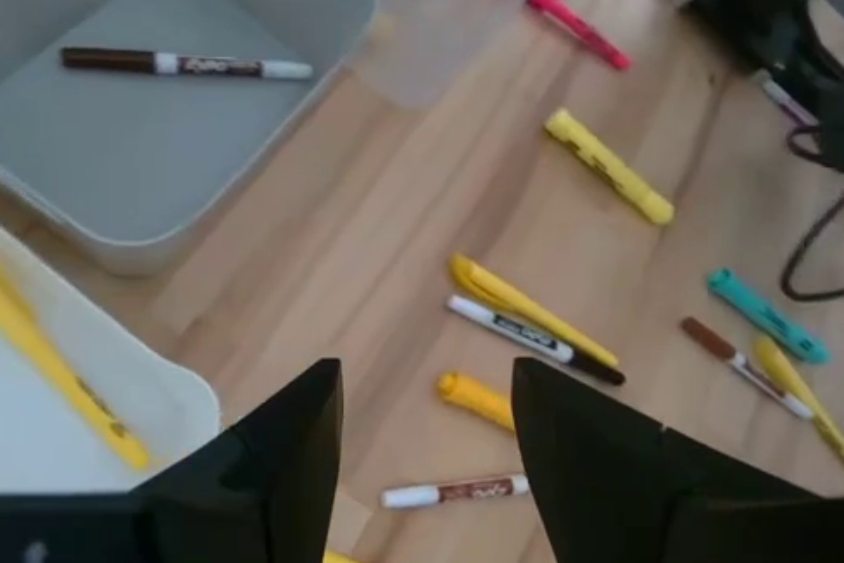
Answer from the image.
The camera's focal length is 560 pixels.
quick check: the dark marker seen at (185, 64) left or right of the tool tip -> left
Quick check: fingertips to the dark marker seen at (185, 64), along the approach axis, how far in meters? No need to be exact. -> 0.24 metres
how far to strafe and how far to raise or lower to aim at the grey bin seen at (152, 164)
Report lengths in meters. No need to be exact. -> left by 0.13 metres; up by 0.02 metres
For the hand to aim right at the dark marker seen at (185, 64), up or down according to its camera? -> up
Estimate how much forward motion is left before the fingertips come level with the grey bin seen at (152, 164). Report lengths in meters. No need to be exact. -> 0.21 metres
